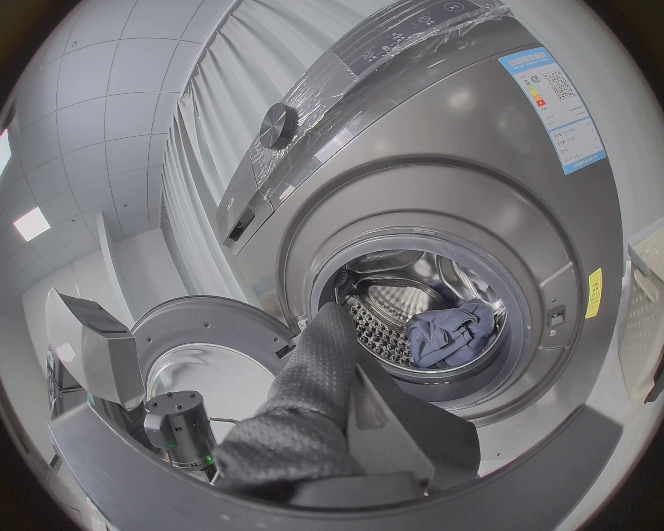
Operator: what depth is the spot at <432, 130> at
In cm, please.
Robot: Roughly 11.7cm from the viewpoint.
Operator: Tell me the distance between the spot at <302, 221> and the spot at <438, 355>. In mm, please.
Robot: About 406mm.
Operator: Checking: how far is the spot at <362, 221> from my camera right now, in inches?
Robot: 7.9in.
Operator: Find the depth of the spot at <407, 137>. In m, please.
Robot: Somewhere near 0.131m.
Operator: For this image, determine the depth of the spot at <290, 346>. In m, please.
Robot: The depth is 0.322m.
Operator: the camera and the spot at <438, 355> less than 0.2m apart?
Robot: nope
